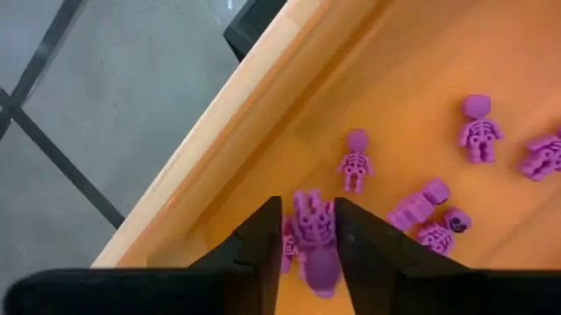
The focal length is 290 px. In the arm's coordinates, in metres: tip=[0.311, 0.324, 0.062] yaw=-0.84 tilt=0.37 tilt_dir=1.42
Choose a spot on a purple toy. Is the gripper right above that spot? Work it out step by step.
Purple toy: at (355, 165)
Going straight down, the gripper lands at: (325, 186)
Offset right in the picture ≈ 0.017 m
Offset up in the picture ≈ 0.013 m
Picture right, in the arm's axes = (cos(yaw), sin(yaw)) = (cos(-0.84), sin(-0.84)) = (0.667, -0.745)
Picture up, in the arm's axes = (-sin(yaw), cos(yaw)) = (0.745, 0.667)
Move = offset right · picture right + offset up · picture up = 0.017 · (0.667, -0.745) + 0.013 · (0.745, 0.667) = (0.021, -0.004) m
New position = tip + move = (0.311, 0.324) + (0.021, -0.004) = (0.332, 0.320) m
Distance to move = √(0.021² + (-0.004)²) = 0.021 m
Lined up (within 0.02 m)? 0.021 ≥ 0.02, so no
